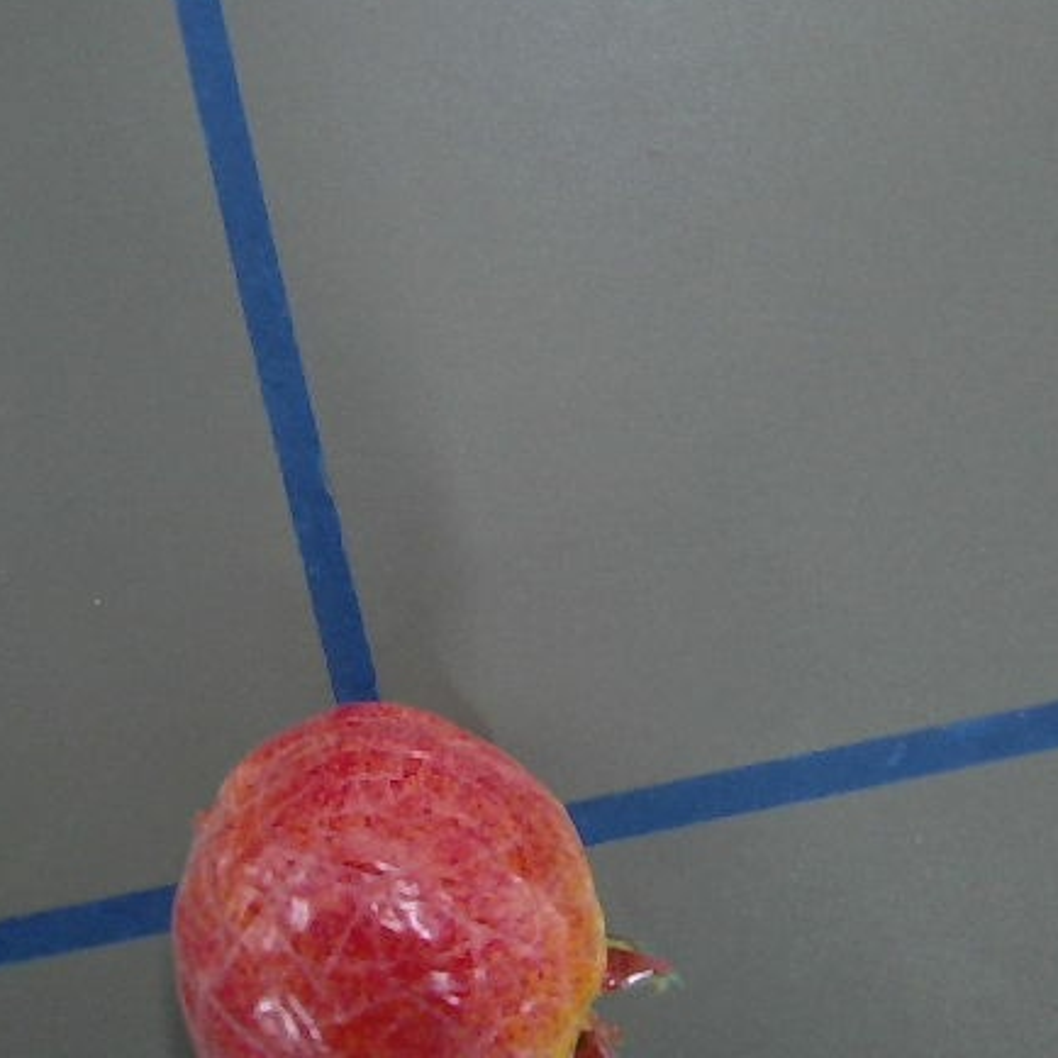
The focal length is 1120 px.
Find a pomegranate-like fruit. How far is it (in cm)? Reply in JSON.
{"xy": [388, 898], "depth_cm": 17.7}
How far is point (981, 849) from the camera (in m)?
0.241
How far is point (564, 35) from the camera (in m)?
0.250
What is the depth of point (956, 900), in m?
0.241
